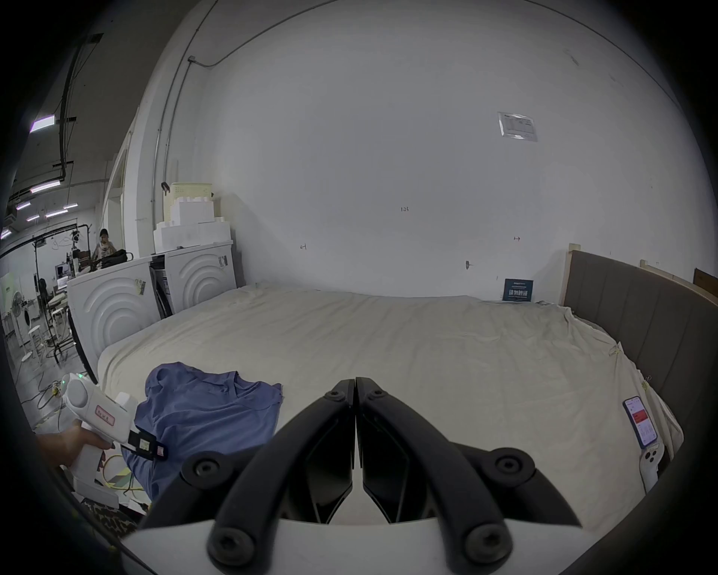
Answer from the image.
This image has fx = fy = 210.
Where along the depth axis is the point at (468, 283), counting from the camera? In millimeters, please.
1033 millimeters
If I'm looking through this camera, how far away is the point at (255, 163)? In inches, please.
50.2 inches
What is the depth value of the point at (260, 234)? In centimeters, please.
141.5 centimeters
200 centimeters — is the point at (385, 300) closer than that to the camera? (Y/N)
Y
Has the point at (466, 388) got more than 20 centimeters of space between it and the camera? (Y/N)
Y
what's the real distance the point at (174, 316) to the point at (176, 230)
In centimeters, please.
54.6 centimeters
